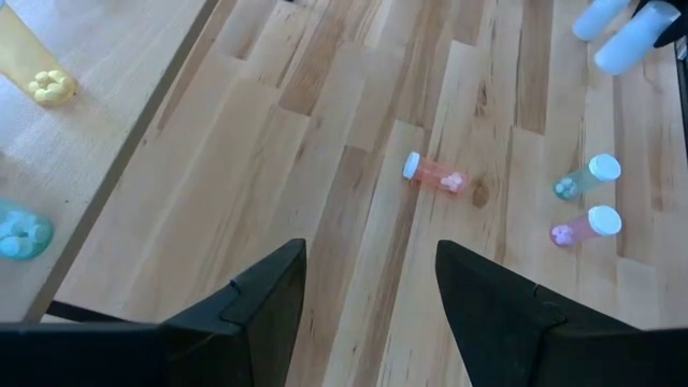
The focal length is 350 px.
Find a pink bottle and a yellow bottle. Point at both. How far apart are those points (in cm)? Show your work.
Pink bottle: pixel (598, 224), depth ~ 30.7 cm
Yellow bottle: pixel (29, 66), depth ~ 16.7 cm
Offset in the image plane ~ 38.7 cm
Depth offset = 30.7 - 16.7 = 14.0 cm
Distance = sqrt(offset in the image plane**2 + depth offset**2) = sqrt(38.7**2 + 14.0**2) = 41.2 cm
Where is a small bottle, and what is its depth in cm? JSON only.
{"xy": [600, 172], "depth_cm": 32.5}
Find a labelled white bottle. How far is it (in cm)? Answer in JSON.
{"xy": [591, 23], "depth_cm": 45.2}
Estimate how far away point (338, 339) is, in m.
0.30
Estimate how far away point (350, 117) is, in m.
0.38
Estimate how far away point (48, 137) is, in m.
0.18
